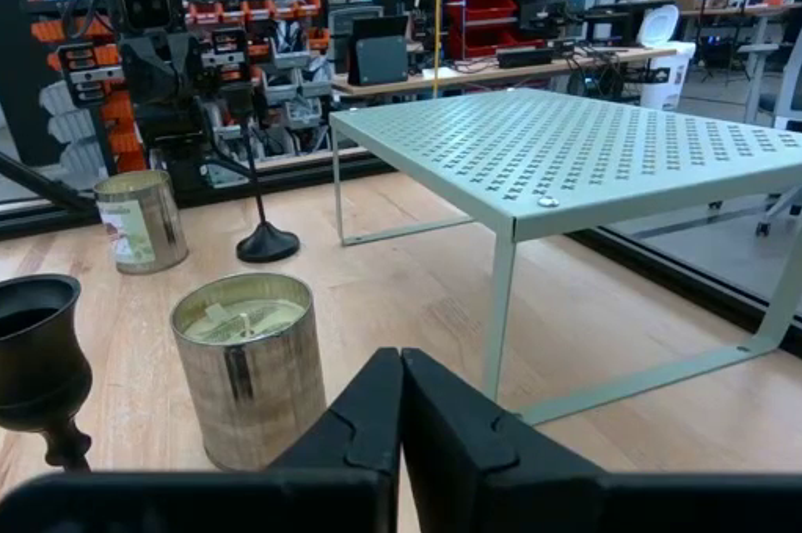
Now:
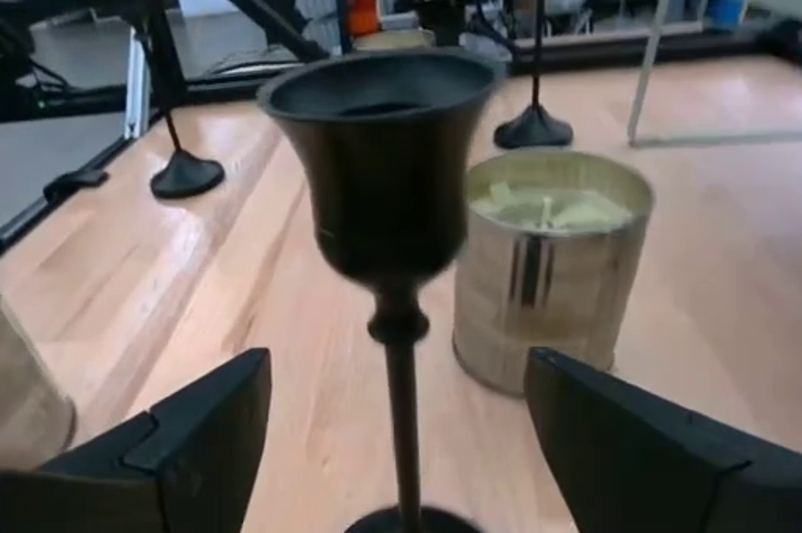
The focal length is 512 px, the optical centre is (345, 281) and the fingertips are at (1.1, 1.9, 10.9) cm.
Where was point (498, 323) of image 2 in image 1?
[225, 419]
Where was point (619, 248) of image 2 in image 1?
[297, 339]
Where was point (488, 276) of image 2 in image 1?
[209, 385]
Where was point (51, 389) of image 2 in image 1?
out of view
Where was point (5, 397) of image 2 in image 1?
out of view
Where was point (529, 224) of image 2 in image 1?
[236, 336]
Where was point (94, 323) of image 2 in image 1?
out of view
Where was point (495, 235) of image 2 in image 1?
[208, 352]
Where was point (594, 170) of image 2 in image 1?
[273, 284]
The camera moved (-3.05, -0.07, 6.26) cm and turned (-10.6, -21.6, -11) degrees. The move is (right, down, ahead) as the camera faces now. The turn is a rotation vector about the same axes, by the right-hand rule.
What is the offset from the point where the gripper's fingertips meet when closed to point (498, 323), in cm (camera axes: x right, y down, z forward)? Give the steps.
Match in image 1: (225, 419)
Lens distortion: small
Without the rotation = (225, 419) rotated by (10.6, 21.6, 11) degrees = (407, 313)
Shift in x = 407 - 498 = -91 px
Pixels from centre = 407 - 345 = 62 px
Depth = (focal length * move right - pixels from centre * move ahead) / shift = (512 * (-3.05) - 62 * 6.26) / (-91) = (-1561.6 - 388.12) / (-91) = -1949.72 / (-91) = 21.4 cm
Right of the camera = (x - centre x) * depth / focal length = (498 - 345) * 21.4 / 512 = 6.4 cm
Down from the camera = (y - centre y) * depth / focal length = (323 - 281) * 21.4 / 512 = 1.8 cm
Offset = (right, down, depth) - fingertips = (6.4, 1.8, 21.4) - (1.1, 1.9, 10.9) = (5.3, -0.1, 10.5) cm
Between the fingers? no
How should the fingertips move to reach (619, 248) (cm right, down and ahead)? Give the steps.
Match in image 1: (297, 339)
Lens distortion: small
Without the rotation = (297, 339) rotated by (10.6, 21.6, 11) degrees = (492, 252)
Shift in x = 492 - 619 = -127 px
Pixels from centre = 492 - 345 = 147 px
Depth = (focal length * move right - pixels from centre * move ahead) / shift = (512 * (-3.05) - 147 * 6.26) / (-127) = (-1561.6 - 920.22) / (-127) = -2481.82 / (-127) = 19.5 cm
Right of the camera = (x - centre x) * depth / focal length = (619 - 345) * 19.5 / 512 = 10.4 cm
Down from the camera = (y - centre y) * depth / focal length = (248 - 281) * 19.5 / 512 = -1.3 cm
Offset = (right, down, depth) - fingertips = (10.4, -1.3, 19.5) - (1.1, 1.9, 10.9) = (9.3, -3.2, 8.6) cm
Between the fingers? no
